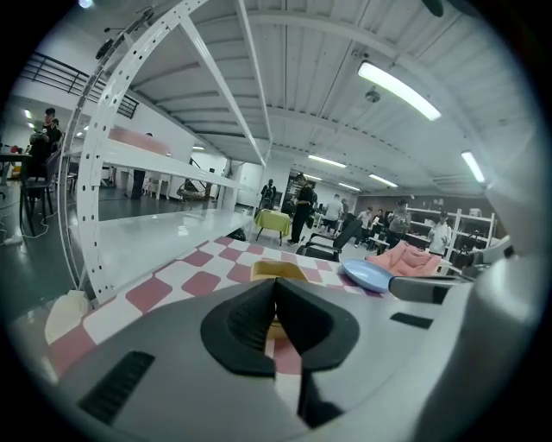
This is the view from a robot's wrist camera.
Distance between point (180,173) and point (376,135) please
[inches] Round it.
Roughly 142in.

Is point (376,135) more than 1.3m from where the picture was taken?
Yes.

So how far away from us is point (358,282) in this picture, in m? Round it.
It's roughly 0.36m from the lens.

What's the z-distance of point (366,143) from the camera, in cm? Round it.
I'd estimate 263cm.

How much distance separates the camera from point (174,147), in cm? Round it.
Its depth is about 268cm.

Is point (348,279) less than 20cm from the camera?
No.

